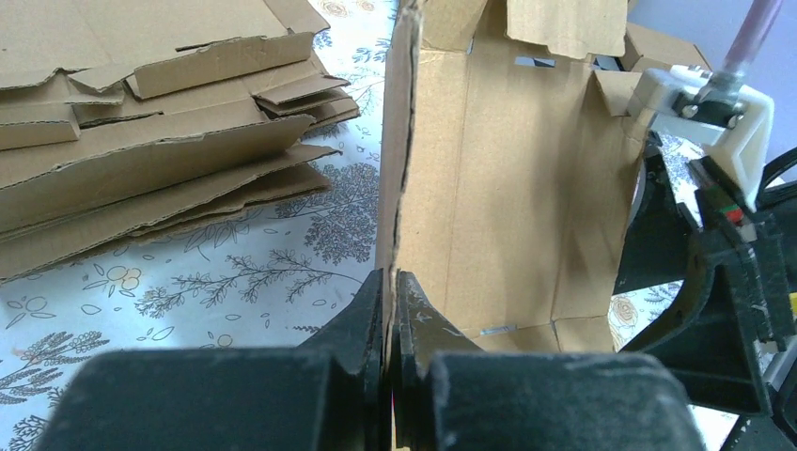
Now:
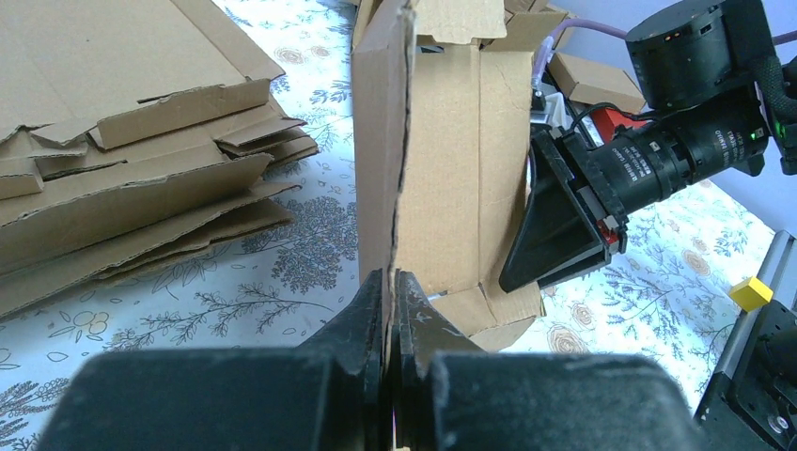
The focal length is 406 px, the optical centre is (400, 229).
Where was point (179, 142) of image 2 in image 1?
[217, 95]
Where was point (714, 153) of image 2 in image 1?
moved
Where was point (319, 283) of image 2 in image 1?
[352, 254]
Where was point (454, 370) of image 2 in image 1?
on the gripper
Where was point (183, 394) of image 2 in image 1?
on the gripper
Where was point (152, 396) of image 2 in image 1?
on the gripper
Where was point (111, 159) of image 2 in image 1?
[147, 109]
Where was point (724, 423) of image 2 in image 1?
[764, 437]
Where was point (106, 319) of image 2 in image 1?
[138, 276]
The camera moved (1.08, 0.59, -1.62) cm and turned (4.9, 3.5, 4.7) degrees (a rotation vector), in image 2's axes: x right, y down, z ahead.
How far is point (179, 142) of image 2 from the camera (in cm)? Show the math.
In image 1: (217, 95)
Lens distortion: small
Without the rotation = (217, 95) rotated by (-4.9, -3.5, -4.7) degrees = (182, 145)
Parallax in x = 182 − 179 = 3 px, too small to triangulate
Depth by eye ≈ 30.1 cm
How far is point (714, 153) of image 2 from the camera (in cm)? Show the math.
In image 1: it moved, so can't triangulate
Depth by eye ≈ 27.0 cm
